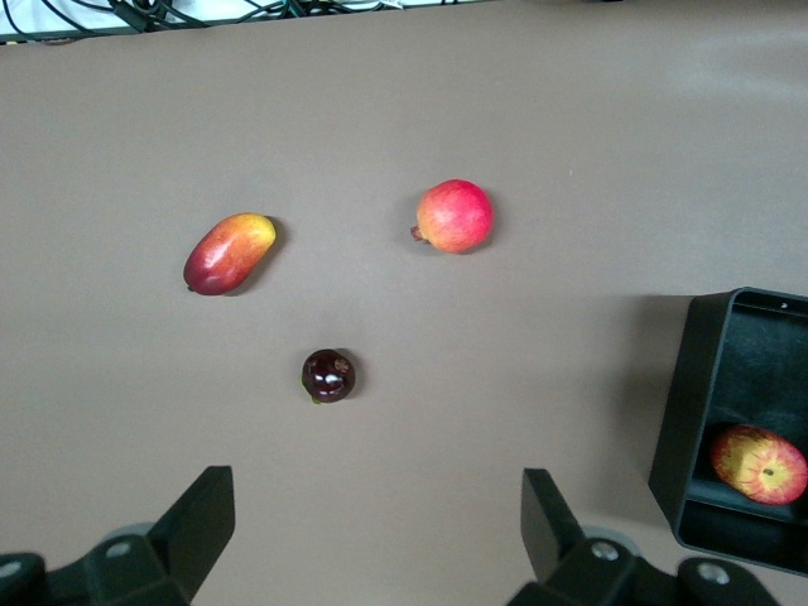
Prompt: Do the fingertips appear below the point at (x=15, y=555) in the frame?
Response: no

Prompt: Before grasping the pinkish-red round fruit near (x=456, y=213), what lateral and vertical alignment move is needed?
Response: 2.3 inches to the right, 5.0 inches up

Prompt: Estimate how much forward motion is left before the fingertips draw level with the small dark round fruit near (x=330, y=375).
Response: about 14.5 inches

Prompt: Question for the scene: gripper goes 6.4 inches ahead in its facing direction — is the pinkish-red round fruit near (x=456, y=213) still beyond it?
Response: yes

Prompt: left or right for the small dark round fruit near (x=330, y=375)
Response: left

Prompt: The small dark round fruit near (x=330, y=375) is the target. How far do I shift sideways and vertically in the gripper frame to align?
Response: 3.0 inches to the left, 1.7 inches down

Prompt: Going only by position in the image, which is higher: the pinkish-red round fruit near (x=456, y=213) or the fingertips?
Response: the pinkish-red round fruit near (x=456, y=213)

